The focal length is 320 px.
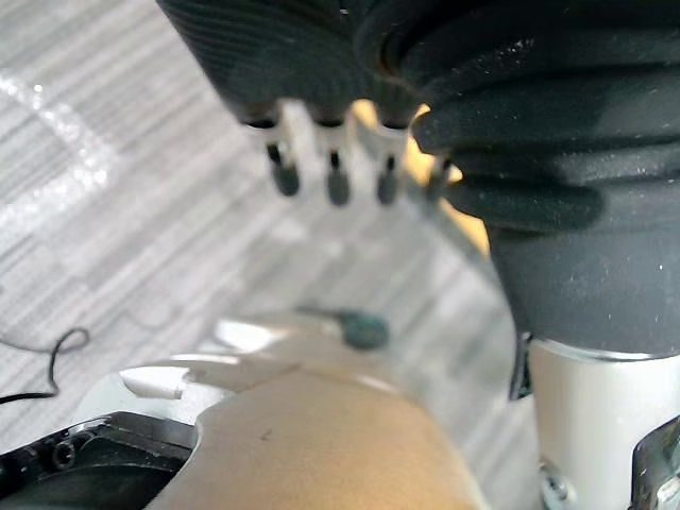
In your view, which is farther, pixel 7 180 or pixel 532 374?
pixel 7 180

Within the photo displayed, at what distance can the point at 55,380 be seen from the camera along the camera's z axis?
0.47m

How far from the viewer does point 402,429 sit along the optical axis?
0.375 ft

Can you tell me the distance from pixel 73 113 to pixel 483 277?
76.2 centimetres

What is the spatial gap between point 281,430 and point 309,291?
45.8 cm

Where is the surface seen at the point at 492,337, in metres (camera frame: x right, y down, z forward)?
(0.269, 0.134, 0.601)

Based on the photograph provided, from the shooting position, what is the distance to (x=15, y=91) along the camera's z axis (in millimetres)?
508

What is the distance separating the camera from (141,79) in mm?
544

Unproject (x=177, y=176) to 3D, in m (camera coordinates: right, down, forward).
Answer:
(-0.287, -0.149, 0.538)

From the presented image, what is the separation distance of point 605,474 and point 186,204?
58.8 cm

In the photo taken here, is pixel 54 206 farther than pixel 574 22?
Yes

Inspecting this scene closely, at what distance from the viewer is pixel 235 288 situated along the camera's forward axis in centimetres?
53.6

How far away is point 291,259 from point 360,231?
0.13 meters

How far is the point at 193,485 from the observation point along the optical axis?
3.07 inches

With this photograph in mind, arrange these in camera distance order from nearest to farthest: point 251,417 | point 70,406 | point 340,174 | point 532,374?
point 532,374 < point 251,417 < point 340,174 < point 70,406

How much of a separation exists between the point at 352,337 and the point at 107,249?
1.378ft

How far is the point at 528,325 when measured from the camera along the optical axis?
0.07m

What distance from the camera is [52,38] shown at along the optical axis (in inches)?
20.71

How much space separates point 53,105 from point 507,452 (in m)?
0.97

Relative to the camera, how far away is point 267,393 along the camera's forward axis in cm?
12.4

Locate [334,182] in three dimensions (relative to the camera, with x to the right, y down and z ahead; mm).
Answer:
(-8, -46, 176)

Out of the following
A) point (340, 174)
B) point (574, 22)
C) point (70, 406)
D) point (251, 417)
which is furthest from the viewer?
point (70, 406)

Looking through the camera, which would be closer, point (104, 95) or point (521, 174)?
point (521, 174)
